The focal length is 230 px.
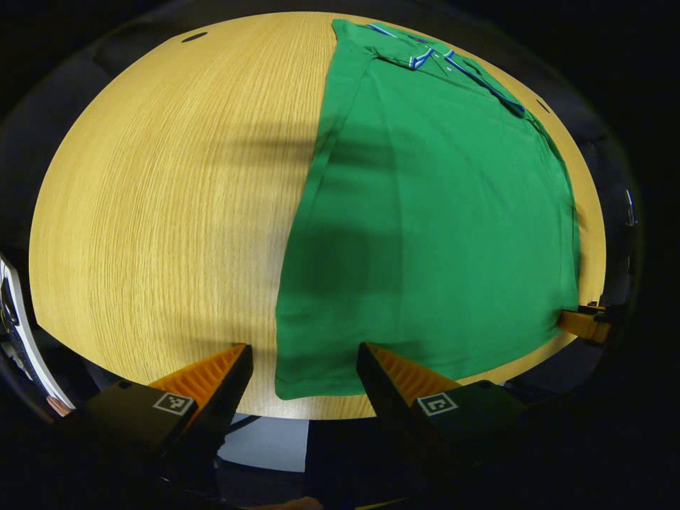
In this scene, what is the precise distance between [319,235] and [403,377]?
0.336 ft

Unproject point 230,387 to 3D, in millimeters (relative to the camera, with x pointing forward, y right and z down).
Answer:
(88, -54, 78)

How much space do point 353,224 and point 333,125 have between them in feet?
0.29

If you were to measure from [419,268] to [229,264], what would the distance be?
0.398 feet

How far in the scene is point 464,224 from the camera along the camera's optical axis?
0.15 metres

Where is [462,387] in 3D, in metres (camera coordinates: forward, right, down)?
(0.074, 0.058, 0.066)

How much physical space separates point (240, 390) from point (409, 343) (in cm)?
11.4

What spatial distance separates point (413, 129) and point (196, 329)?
23.3cm

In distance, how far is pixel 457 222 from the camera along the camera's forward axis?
15.1 centimetres

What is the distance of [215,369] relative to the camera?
0.09 meters

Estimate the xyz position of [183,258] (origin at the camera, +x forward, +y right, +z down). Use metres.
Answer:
(0.122, -0.101, 0.002)

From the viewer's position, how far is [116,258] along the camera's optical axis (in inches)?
4.29

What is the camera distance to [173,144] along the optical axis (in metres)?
0.12

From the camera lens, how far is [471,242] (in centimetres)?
15.2

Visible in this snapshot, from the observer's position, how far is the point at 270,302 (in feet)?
0.43

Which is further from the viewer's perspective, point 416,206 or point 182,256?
point 416,206

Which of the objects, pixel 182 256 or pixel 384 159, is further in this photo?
pixel 384 159

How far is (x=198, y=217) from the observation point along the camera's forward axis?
125 mm

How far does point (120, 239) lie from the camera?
11.0 cm

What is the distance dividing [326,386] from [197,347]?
0.308ft
